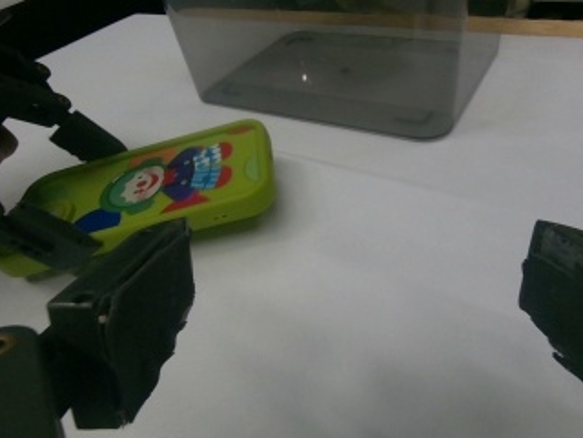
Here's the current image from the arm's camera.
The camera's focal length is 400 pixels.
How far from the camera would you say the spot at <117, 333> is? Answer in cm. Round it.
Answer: 6
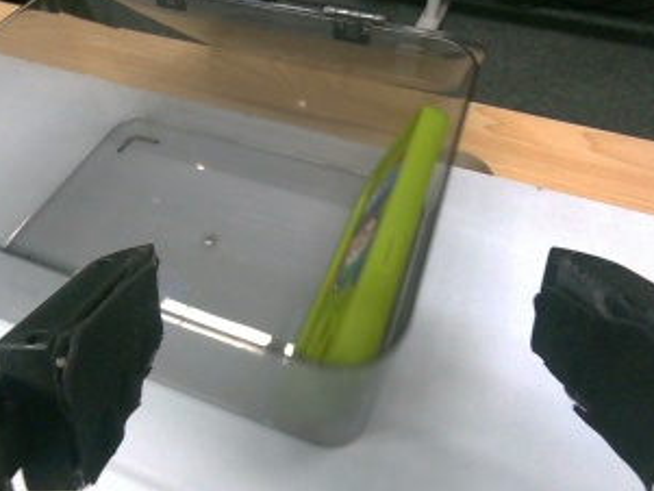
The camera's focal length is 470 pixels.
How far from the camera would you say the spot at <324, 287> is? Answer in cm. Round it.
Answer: 24
